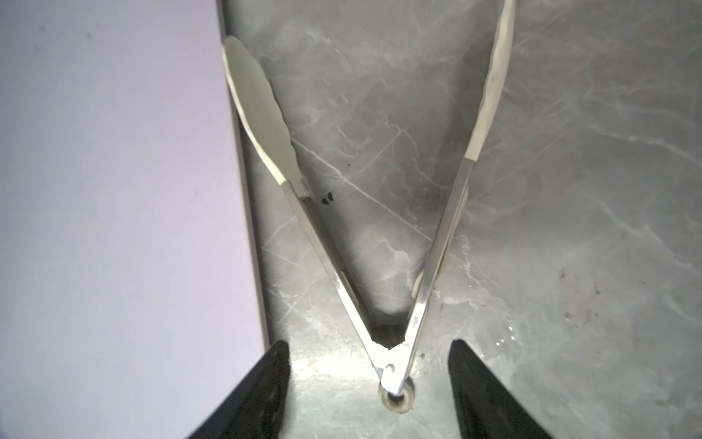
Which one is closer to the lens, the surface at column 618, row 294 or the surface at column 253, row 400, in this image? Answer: surface at column 253, row 400
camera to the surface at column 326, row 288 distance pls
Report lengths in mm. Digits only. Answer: 173
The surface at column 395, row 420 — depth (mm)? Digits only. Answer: 169
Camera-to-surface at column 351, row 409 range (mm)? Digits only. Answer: 173
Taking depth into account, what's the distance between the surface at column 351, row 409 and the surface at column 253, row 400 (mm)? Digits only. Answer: 136
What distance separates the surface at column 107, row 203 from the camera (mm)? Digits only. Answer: 190
